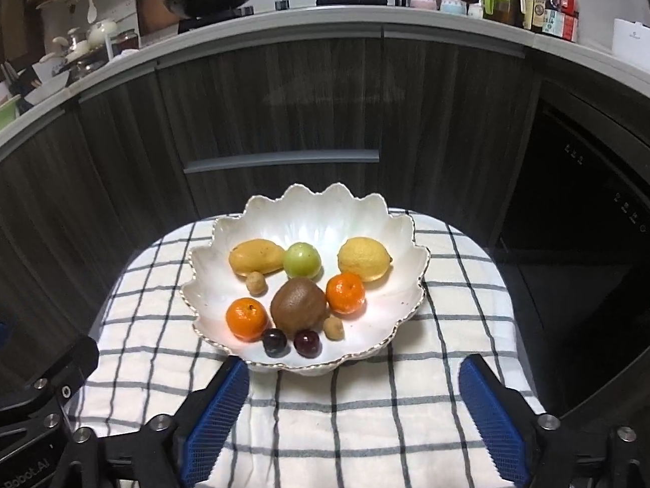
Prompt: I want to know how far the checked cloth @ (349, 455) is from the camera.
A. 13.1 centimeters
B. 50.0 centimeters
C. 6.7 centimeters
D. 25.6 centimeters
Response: D

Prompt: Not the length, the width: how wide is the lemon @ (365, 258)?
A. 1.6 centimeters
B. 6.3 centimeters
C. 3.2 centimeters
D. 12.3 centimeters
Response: B

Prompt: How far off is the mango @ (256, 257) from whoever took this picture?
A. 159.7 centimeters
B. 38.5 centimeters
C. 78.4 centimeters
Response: B

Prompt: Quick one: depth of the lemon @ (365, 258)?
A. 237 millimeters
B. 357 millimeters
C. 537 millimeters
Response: B

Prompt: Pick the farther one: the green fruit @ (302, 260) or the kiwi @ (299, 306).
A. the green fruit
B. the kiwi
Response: A

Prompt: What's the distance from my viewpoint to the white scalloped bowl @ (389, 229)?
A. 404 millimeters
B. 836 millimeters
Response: A

